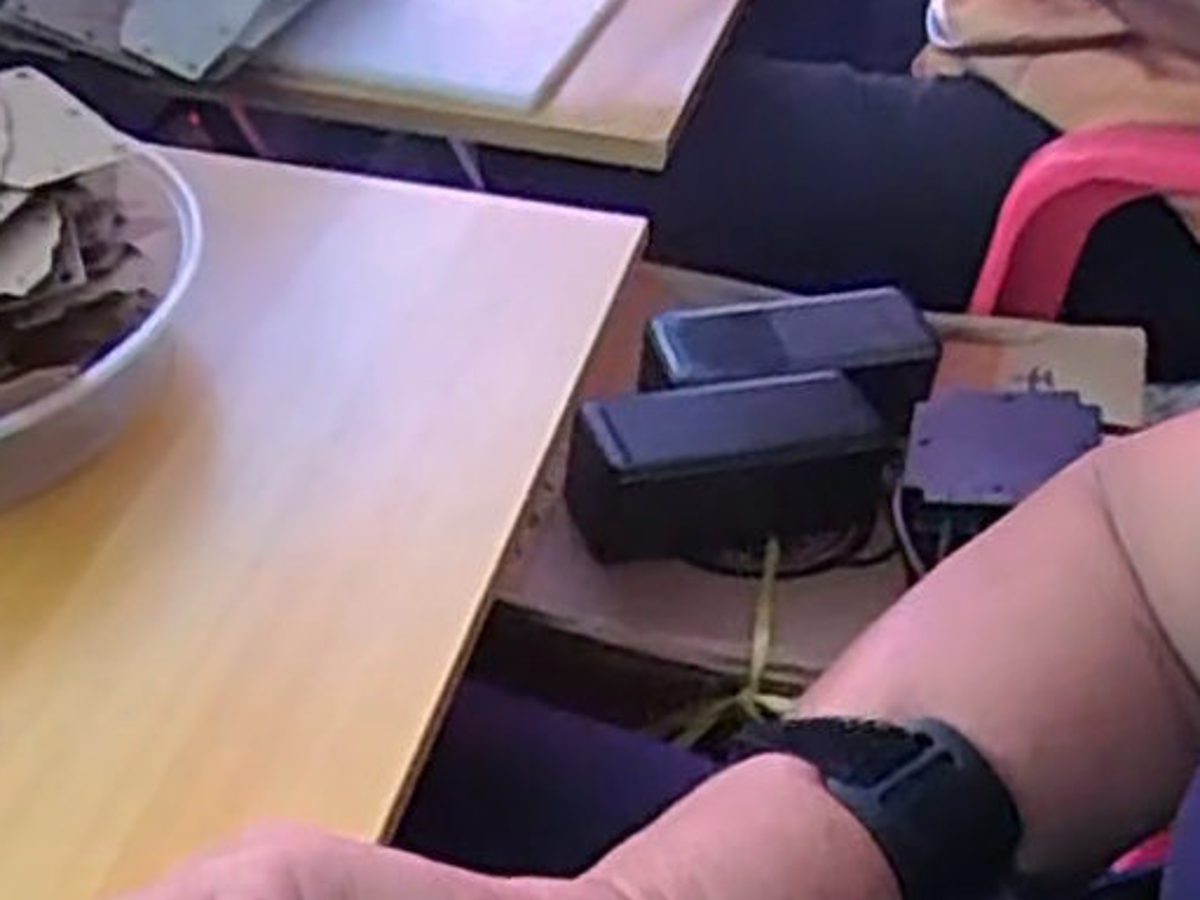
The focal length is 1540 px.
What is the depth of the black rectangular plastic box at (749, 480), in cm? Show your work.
Opposite edges: (563, 488), (894, 453)
Real size ≈ 14.4 cm
Size in the image = √((894 - 563)² + (488 - 453)²) = 333 px
Distance = focal length × real size / size in the image = 1540 × 14.4 / 333 = 66.6 cm
